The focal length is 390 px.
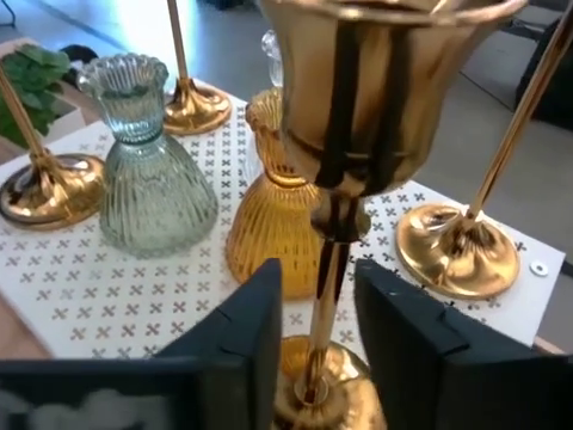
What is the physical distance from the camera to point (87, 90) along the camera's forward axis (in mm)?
167

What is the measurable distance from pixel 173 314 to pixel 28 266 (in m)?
0.09

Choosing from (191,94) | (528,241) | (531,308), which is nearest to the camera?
(531,308)

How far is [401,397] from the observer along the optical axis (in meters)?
0.08

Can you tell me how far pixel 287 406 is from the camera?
14.2 centimetres

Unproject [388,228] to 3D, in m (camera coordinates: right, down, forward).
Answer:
(0.061, 0.008, 0.230)

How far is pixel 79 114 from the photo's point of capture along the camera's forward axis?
436mm

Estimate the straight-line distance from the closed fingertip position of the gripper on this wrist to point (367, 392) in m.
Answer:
0.07

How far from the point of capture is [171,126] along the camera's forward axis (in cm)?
29.3

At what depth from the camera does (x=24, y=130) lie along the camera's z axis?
8.36 inches

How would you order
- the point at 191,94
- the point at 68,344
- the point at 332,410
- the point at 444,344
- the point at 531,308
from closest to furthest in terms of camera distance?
the point at 444,344 → the point at 332,410 → the point at 68,344 → the point at 531,308 → the point at 191,94

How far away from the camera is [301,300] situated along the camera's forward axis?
7.64 inches

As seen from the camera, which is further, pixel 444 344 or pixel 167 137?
pixel 167 137

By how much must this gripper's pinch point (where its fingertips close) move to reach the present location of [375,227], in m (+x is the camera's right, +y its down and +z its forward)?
(0.041, -0.010, 0.121)

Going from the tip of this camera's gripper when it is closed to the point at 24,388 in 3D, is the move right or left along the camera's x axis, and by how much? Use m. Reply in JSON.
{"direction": "left", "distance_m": 0.034}

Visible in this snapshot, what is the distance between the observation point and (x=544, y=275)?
210 mm

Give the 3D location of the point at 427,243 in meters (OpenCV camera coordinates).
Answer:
(0.076, 0.015, 0.208)

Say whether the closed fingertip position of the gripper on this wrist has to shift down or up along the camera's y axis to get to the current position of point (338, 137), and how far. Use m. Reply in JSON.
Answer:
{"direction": "up", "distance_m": 0.032}

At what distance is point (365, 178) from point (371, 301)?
0.107ft

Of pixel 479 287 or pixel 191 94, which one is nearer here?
pixel 479 287

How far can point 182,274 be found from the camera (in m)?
0.20

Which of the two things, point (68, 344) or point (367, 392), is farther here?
point (68, 344)

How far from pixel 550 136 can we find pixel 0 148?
2.42 meters

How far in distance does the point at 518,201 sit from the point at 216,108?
1770 mm

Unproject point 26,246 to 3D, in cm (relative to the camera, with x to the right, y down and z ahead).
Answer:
(-14.3, 1.7, 21.3)

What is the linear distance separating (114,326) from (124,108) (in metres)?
0.10
